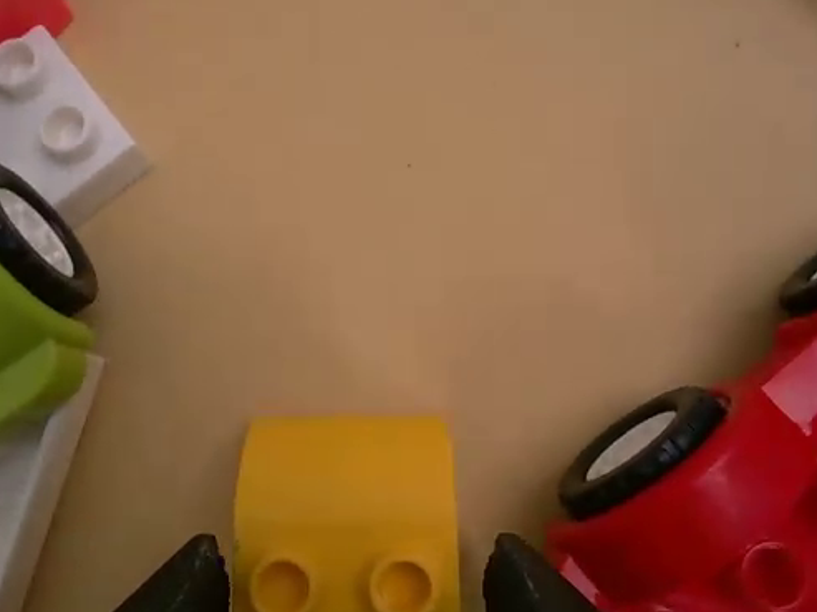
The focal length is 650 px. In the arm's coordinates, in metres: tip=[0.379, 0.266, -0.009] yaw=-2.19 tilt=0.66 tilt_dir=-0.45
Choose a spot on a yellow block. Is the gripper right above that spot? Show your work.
Yellow block: pixel (345, 496)
Going straight down, the gripper lands at: (352, 571)
Offset right in the picture: about 0.000 m
Offset up in the picture: about 0.011 m
Picture right, in the arm's axes = (cos(yaw), sin(yaw)) = (cos(-2.19), sin(-2.19)) = (-0.580, -0.814)
Picture up, in the arm's axes = (-sin(yaw), cos(yaw)) = (0.814, -0.580)
Move = offset right * picture right + offset up * picture up = 0.000 * (-0.580, -0.814) + 0.011 * (0.814, -0.580) = (0.009, -0.006) m
Target = tip + move = (0.379, 0.266) + (0.009, -0.006) = (0.388, 0.260) m
Length of the move = sqrt(0.009^2 + (-0.006)^2) = 0.011 m
Lined up (within 0.02 m)? 0.011 < 0.02, so yes
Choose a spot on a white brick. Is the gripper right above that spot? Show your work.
White brick: pixel (53, 123)
Going straight down, the gripper lands at: (352, 571)
Offset right in the picture: about -0.052 m
Offset up in the picture: about 0.075 m
Picture right, in the arm's axes = (cos(yaw), sin(yaw)) = (cos(-2.19), sin(-2.19)) = (-0.580, -0.814)
Picture up, in the arm's axes = (-sin(yaw), cos(yaw)) = (0.814, -0.580)
Move = offset right * picture right + offset up * picture up = -0.052 * (-0.580, -0.814) + 0.075 * (0.814, -0.580) = (0.091, -0.001) m
Target = tip + move = (0.379, 0.266) + (0.091, -0.001) = (0.470, 0.265) m
Length of the move = sqrt(0.091^2 + (-0.001)^2) = 0.091 m
Lined up (within 0.02 m)? 0.091 >= 0.02, so no
